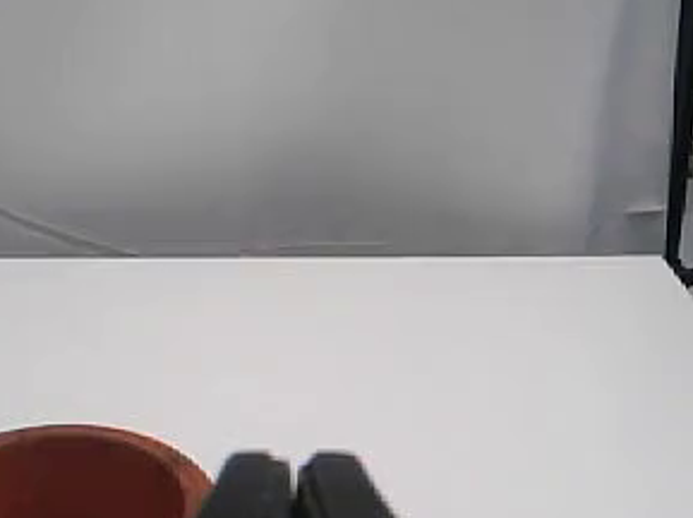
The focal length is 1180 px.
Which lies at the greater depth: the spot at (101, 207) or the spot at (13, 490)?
The spot at (101, 207).
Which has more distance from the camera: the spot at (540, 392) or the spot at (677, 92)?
The spot at (677, 92) is farther.
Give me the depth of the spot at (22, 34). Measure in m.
Close to 0.760 m.
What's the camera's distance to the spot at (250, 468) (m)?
About 0.111 m from the camera.
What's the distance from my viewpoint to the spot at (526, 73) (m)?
About 0.778 m.
